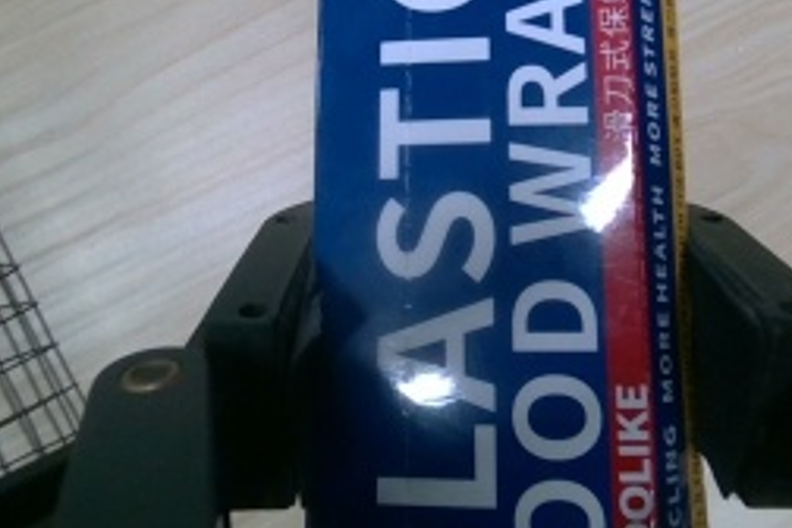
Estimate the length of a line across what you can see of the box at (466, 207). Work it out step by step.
True size ≈ 4.3 cm
Edge pixels: (318, 207), (680, 207)
Size in pixels = 680 - 318 = 362 px
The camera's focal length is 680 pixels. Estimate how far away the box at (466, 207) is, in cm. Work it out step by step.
Depth = focal length × true size / size in pixels = 680 × 4.3 / 362 = 8.1 cm
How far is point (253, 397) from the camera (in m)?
0.071
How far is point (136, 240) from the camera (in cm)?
24.2
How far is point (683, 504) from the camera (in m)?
0.074
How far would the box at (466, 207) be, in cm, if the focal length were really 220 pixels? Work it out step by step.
Depth = focal length × true size / size in pixels = 220 × 4.3 / 362 = 2.6 cm
